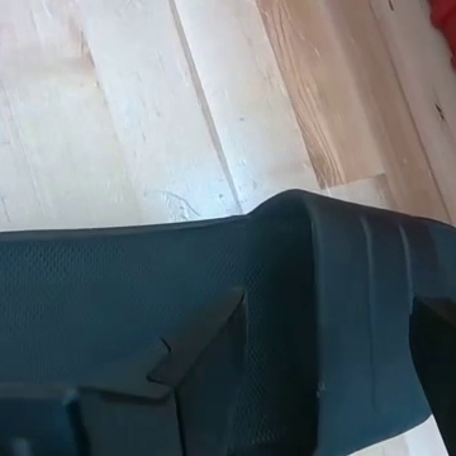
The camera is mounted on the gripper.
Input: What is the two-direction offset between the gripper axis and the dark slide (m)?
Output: left: 0.091, down: 0.010
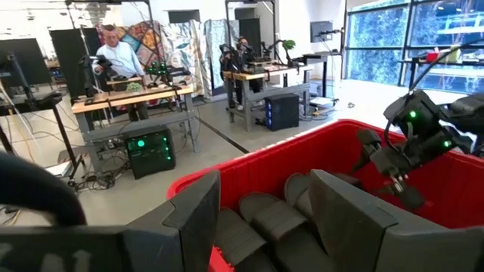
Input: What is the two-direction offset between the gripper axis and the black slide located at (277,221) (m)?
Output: right: 0.054, down: 0.253
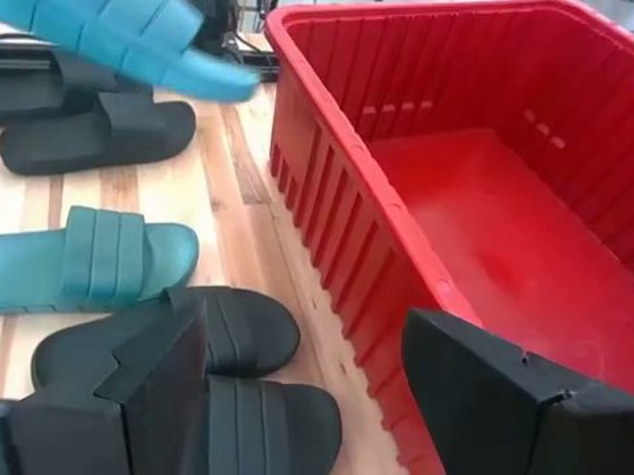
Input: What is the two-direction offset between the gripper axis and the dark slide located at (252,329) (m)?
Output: left: 0.019, down: 0.172
